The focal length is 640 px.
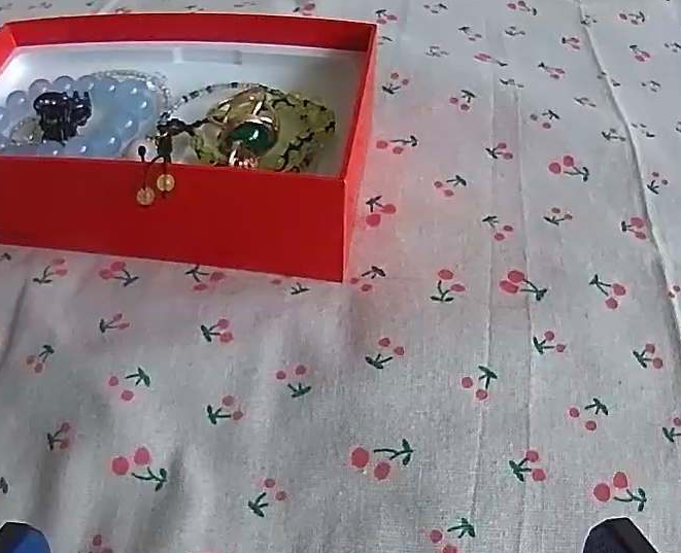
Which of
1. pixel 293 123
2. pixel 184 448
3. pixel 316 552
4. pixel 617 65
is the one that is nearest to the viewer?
pixel 316 552

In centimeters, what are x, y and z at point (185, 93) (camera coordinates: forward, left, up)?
(25.3, 6.4, 7.8)

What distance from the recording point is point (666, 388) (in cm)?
20.7

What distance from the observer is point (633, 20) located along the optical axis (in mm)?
365

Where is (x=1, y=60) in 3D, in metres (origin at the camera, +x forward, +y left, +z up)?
(0.259, 0.159, 0.107)

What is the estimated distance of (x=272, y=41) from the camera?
0.259 metres

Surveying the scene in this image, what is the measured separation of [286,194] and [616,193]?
0.156 metres

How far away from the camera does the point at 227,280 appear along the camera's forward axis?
24.0cm

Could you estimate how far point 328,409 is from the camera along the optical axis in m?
0.203

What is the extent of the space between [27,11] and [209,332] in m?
0.295

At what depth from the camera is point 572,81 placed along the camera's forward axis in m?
0.317

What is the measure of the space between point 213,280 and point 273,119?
6.5cm

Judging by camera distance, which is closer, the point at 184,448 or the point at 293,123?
the point at 184,448

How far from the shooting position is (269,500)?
187 mm

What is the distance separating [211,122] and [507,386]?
0.143m

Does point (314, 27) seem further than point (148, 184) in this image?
Yes

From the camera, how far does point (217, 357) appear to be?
21.5 cm

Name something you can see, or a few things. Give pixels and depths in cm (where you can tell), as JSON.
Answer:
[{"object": "red box", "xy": [132, 218]}, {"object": "cherry-print sheet", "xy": [522, 394], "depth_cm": 20.6}]
